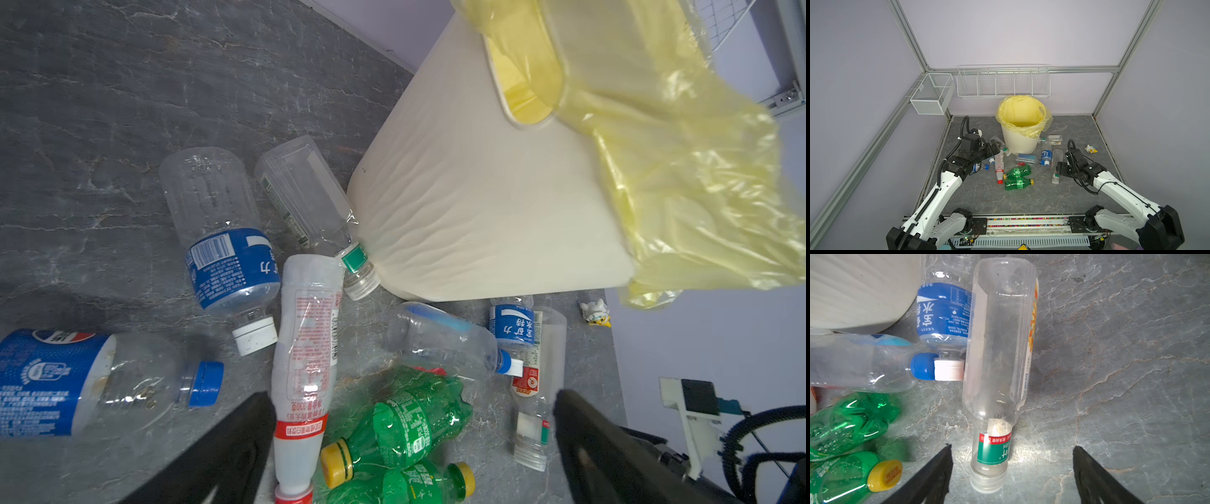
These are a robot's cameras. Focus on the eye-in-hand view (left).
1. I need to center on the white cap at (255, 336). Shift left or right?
Easy: left.
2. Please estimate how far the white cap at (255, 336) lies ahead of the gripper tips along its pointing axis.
11.6 centimeters in the pointing direction.
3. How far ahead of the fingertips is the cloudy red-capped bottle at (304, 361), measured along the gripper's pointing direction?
Still 11.3 centimeters.
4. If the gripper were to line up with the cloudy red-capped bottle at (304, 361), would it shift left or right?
Left, I think.
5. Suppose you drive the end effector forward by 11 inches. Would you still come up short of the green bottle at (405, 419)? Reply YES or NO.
NO
